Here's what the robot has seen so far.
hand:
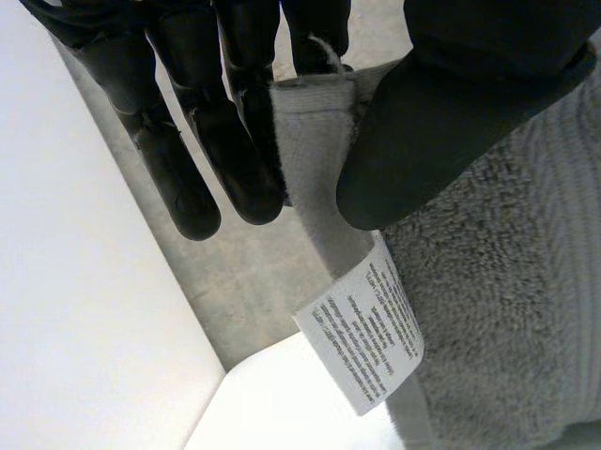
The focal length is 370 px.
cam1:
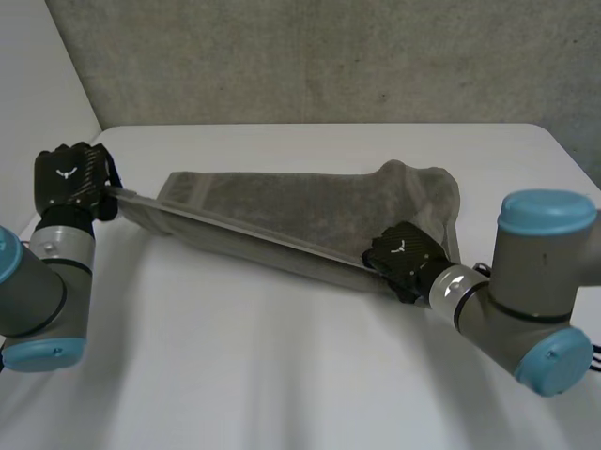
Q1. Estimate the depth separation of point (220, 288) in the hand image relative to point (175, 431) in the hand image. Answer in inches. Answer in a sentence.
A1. The depth of point (220, 288) in the hand image exceeds that of point (175, 431) in the hand image by 8.1 inches.

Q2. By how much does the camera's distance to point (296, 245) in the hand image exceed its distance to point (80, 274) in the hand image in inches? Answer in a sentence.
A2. The range offset of point (296, 245) in the hand image beyond point (80, 274) in the hand image is 8.2 inches.

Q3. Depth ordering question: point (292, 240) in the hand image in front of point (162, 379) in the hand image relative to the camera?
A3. No

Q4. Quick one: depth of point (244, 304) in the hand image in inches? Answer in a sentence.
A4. From where the picture was taken, point (244, 304) in the hand image is about 25.3 inches away.

